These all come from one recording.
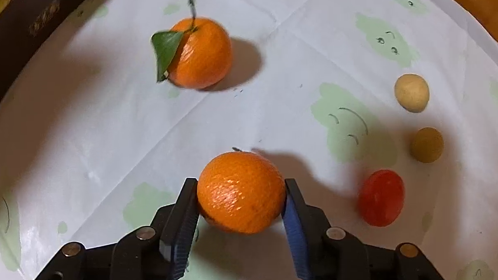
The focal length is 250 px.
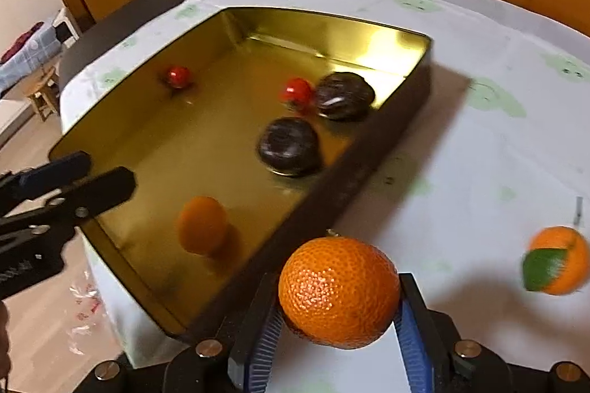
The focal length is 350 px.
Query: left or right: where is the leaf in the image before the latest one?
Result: left
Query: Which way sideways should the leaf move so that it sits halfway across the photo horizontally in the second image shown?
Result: left
